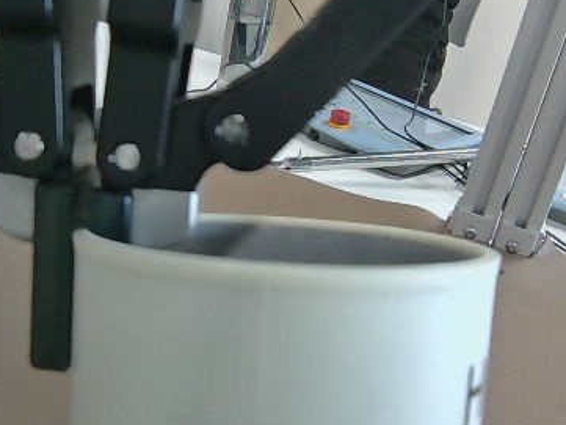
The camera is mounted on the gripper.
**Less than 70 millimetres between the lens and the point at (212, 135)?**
nope

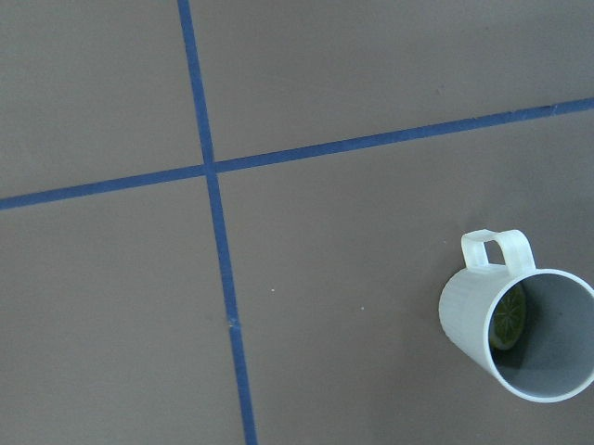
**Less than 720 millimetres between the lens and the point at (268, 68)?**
yep

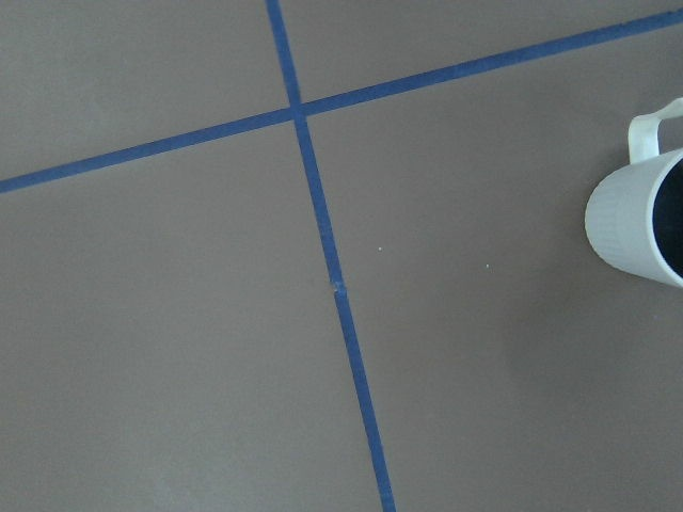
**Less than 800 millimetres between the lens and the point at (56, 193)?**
yep

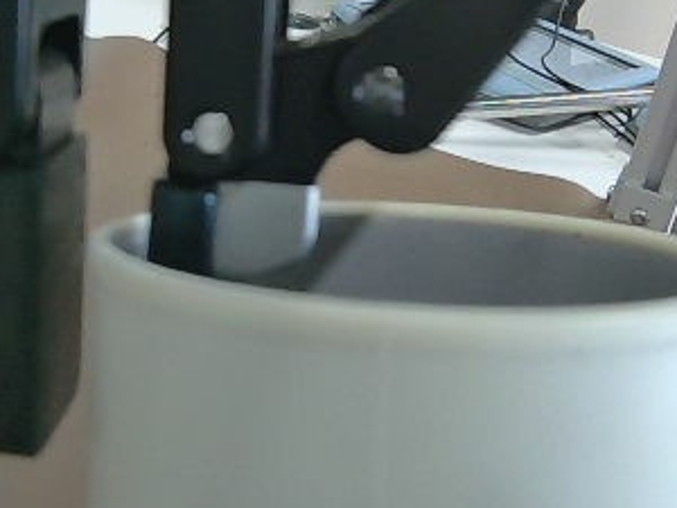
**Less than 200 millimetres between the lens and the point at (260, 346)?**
yep

